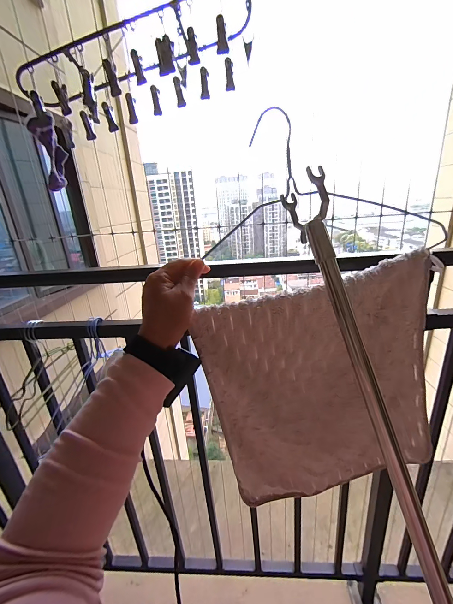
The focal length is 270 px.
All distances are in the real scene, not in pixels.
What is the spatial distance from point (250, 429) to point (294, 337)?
152 mm

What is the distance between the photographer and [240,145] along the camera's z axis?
1.895 feet

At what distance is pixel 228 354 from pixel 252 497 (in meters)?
0.26

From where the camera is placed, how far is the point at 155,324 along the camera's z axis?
30.1 cm

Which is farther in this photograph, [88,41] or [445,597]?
[88,41]

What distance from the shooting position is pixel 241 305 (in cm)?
35.3

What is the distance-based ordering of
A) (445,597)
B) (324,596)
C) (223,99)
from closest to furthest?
(445,597) → (223,99) → (324,596)

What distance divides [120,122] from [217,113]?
0.665 ft

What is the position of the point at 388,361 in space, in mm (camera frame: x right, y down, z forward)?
(233, 86, 395)

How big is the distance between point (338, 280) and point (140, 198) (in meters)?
0.51

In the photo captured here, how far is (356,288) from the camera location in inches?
14.05

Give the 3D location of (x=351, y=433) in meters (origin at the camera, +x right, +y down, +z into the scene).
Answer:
(0.198, 0.207, 0.433)

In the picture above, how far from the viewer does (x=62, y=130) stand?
56.6 centimetres

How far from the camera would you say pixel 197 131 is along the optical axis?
22.54 inches

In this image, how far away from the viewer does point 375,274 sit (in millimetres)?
362

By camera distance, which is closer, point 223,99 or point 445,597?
point 445,597

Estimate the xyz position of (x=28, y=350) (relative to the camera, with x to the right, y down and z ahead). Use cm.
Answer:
(-48.3, 11.9, 67.2)

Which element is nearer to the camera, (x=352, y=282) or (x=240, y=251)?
(x=352, y=282)

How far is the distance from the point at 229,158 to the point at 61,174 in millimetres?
340

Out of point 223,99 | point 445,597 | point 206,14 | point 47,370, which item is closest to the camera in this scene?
point 445,597

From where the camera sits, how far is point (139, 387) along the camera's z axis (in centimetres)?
27.9

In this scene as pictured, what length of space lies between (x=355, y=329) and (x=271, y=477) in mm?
290

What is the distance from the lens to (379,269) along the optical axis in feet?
1.19
